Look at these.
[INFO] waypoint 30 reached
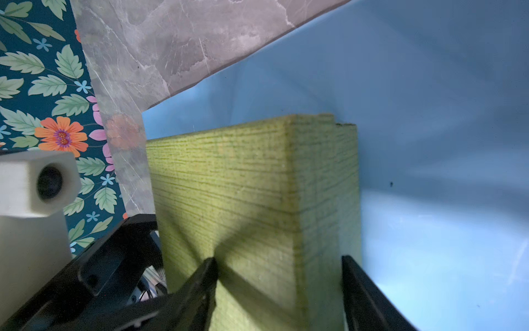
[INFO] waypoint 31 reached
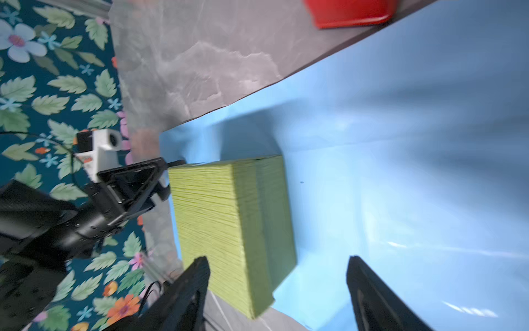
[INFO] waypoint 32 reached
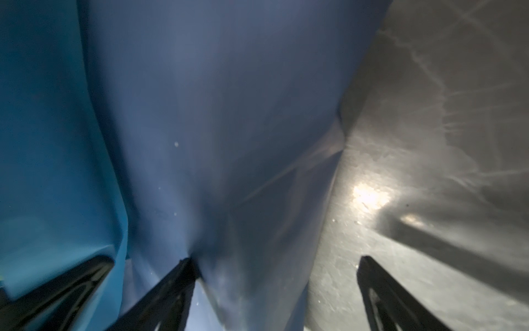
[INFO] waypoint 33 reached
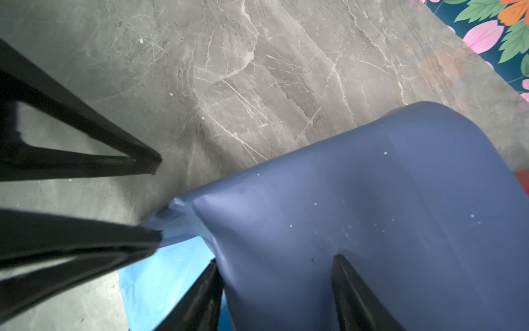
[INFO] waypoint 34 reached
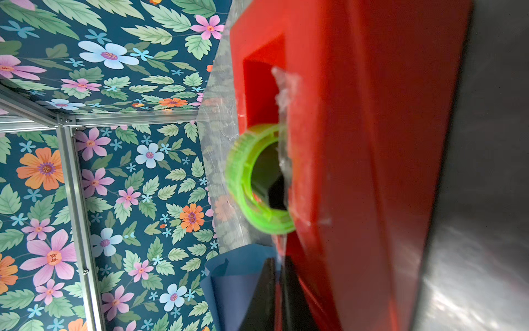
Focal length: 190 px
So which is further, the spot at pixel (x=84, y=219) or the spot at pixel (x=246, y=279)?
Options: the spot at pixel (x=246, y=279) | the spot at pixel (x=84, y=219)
the spot at pixel (x=84, y=219)

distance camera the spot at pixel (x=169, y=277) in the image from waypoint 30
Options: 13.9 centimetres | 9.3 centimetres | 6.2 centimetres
13.9 centimetres

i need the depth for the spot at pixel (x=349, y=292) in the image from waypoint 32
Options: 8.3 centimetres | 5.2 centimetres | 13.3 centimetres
13.3 centimetres

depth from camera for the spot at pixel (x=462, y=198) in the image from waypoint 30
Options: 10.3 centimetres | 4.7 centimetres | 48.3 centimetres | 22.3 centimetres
10.3 centimetres

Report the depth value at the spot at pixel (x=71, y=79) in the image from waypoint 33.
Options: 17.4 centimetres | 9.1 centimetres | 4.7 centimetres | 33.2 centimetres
17.4 centimetres

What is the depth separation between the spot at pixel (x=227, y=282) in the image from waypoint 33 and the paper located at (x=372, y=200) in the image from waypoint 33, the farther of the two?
2.5 centimetres

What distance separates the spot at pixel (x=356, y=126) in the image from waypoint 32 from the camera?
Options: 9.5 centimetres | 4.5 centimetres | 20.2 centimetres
9.5 centimetres

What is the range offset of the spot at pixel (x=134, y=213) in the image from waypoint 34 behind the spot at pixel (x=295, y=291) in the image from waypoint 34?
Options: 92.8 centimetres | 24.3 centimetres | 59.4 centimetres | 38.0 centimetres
59.4 centimetres

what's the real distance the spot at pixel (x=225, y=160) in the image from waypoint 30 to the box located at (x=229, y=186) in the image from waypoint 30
1.1 centimetres

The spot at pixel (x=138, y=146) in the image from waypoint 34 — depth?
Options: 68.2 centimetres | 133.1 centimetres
68.2 centimetres

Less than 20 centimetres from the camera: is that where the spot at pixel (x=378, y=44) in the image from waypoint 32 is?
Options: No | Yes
Yes

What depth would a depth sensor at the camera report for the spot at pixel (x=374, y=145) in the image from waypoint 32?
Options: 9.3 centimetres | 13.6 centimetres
9.3 centimetres

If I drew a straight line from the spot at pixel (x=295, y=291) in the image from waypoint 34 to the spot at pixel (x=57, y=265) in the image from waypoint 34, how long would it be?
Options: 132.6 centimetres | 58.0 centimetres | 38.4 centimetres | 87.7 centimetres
87.7 centimetres

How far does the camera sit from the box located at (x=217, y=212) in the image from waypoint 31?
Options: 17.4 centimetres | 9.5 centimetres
17.4 centimetres

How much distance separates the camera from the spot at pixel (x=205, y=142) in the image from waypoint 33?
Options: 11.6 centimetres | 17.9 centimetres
17.9 centimetres

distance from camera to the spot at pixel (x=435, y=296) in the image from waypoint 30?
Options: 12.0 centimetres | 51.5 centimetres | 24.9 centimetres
12.0 centimetres

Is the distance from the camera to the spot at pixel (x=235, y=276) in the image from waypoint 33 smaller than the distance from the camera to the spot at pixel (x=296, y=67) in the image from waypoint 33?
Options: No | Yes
Yes

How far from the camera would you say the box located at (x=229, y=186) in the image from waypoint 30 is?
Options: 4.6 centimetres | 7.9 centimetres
7.9 centimetres

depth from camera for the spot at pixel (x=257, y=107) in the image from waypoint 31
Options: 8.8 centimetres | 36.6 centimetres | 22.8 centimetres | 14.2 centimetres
22.8 centimetres

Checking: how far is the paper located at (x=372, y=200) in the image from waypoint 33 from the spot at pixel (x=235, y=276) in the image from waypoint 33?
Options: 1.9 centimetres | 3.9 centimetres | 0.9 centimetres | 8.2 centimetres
8.2 centimetres

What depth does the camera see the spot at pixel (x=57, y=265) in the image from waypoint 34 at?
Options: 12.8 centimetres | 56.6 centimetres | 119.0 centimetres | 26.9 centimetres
56.6 centimetres

